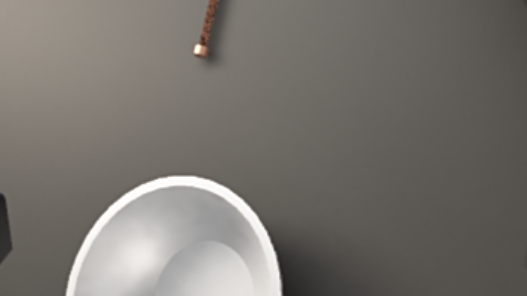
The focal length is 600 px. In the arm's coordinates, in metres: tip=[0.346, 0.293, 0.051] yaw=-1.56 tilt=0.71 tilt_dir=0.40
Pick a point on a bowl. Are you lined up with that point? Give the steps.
Bowl: pixel (175, 266)
Going straight down, the gripper lands at: (380, 258)
Gap right in the image ≈ -0.078 m
Gap up in the image ≈ -0.004 m
Image right, in the arm's axes = (cos(yaw), sin(yaw)) = (cos(-1.56), sin(-1.56)) = (0.011, -1.000)
Image up, in the arm's axes = (-sin(yaw), cos(yaw)) = (1.000, 0.011)
Move = gap right × image right + gap up × image up = -0.078 × (0.011, -1.000) + (-0.004) × (1.000, 0.011) = (-0.005, 0.078) m
Target = tip + move = (0.346, 0.293) + (-0.005, 0.078) = (0.341, 0.371) m
Distance to move = √((-0.005)² + 0.078²) = 0.078 m
Lined up (within 0.02 m)? 0.078 ≥ 0.02, so no
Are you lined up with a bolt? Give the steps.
Bolt: pixel (207, 24)
Going straight down, the gripper lands at: (380, 258)
Gap right in the image ≈ -0.074 m
Gap up in the image ≈ 0.095 m
Image right, in the arm's axes = (cos(yaw), sin(yaw)) = (cos(-1.56), sin(-1.56)) = (0.011, -1.000)
Image up, in the arm's axes = (-sin(yaw), cos(yaw)) = (1.000, 0.011)
Move = gap right × image right + gap up × image up = -0.074 × (0.011, -1.000) + 0.095 × (1.000, 0.011) = (0.094, 0.075) m
Target = tip + move = (0.346, 0.293) + (0.094, 0.075) = (0.440, 0.368) m
Distance to move = √(0.094² + 0.075²) = 0.120 m
Lined up (within 0.02 m)? 0.120 ≥ 0.02, so no
